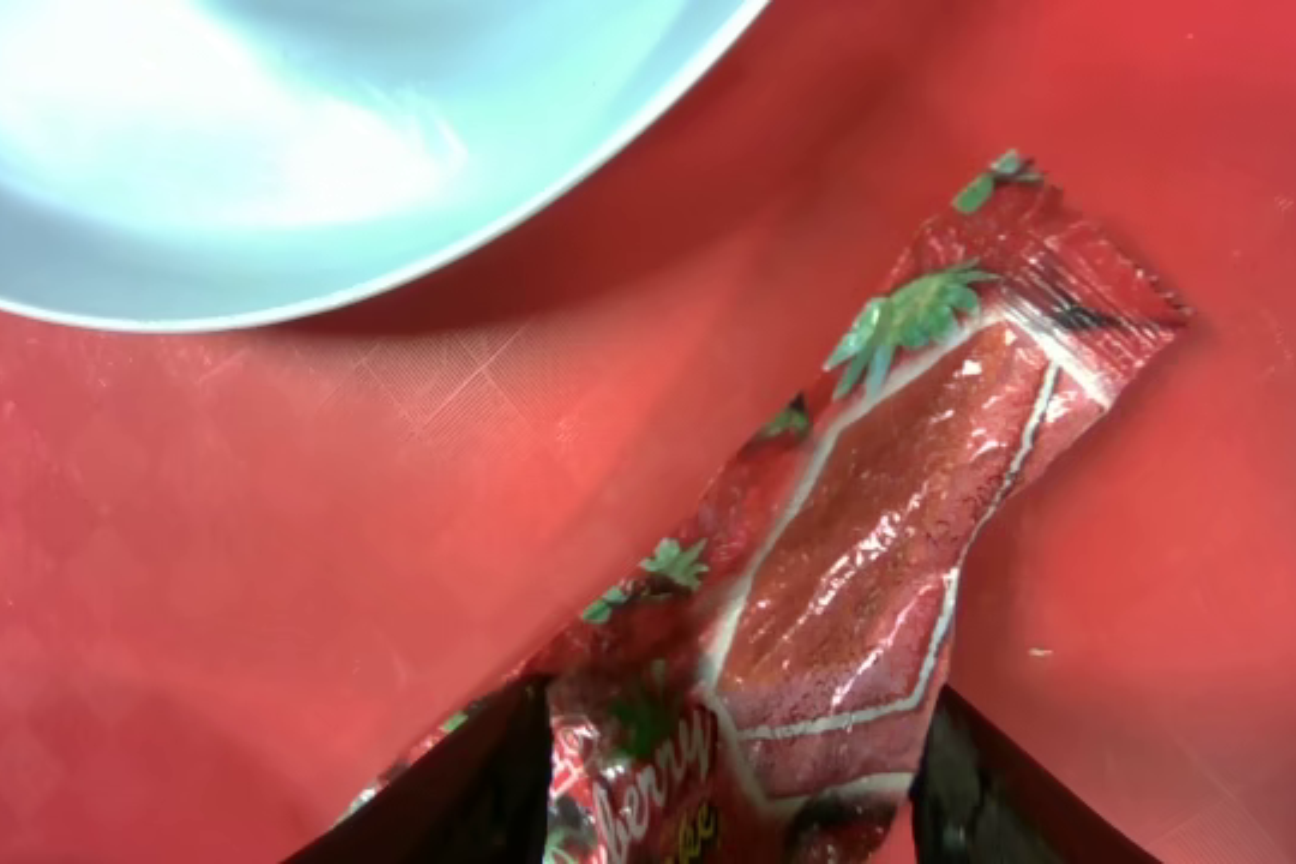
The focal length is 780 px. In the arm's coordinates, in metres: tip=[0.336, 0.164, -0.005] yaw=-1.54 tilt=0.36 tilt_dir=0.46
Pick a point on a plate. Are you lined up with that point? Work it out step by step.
Plate: at (248, 157)
Where the gripper would land: (728, 715)
Error right in the image: about -0.067 m
Error up in the image: about 0.070 m
Image right, in the arm's axes = (cos(yaw), sin(yaw)) = (cos(-1.54), sin(-1.54)) = (0.031, -1.000)
Image up, in the arm's axes = (-sin(yaw), cos(yaw)) = (1.000, 0.031)
Move = error right * image right + error up * image up = -0.067 * (0.031, -1.000) + 0.070 * (1.000, 0.031) = (0.068, 0.069) m
Goal = tip + move = (0.336, 0.164) + (0.068, 0.069) = (0.404, 0.233) m
Length of the move = sqrt(0.068^2 + 0.069^2) = 0.097 m
Lined up (within 0.02 m)? 0.097 >= 0.02, so no
